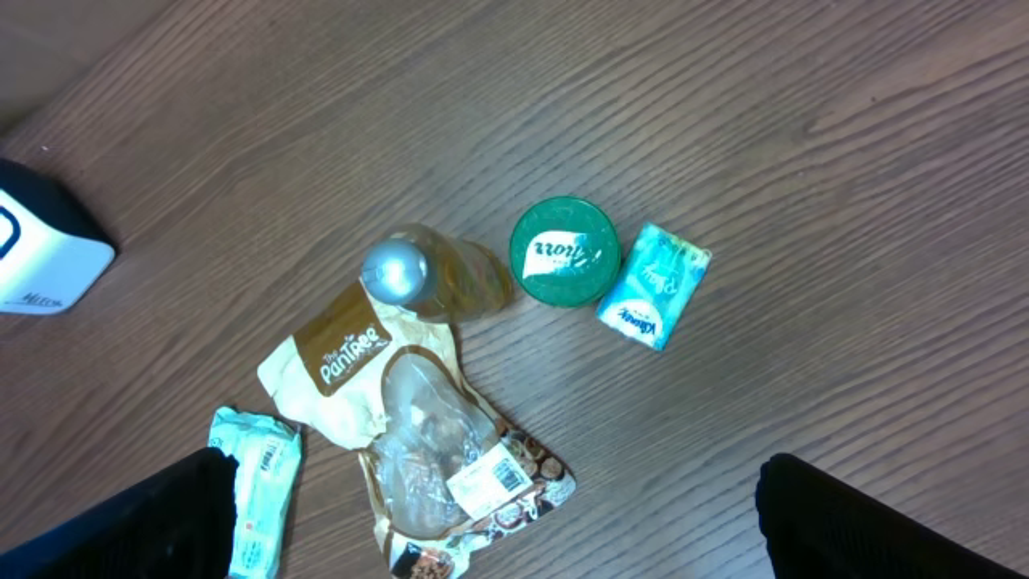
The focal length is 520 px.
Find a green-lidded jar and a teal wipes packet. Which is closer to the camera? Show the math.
Green-lidded jar: at (566, 250), depth ≈ 29.9 cm
Teal wipes packet: at (645, 299), depth ≈ 35.1 cm
Comparison: 29.9 < 35.1
Closer: green-lidded jar
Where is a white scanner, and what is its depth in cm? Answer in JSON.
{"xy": [55, 246], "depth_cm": 40.6}
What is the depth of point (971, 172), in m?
0.340
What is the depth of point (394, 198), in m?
0.413
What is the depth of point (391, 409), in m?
0.381
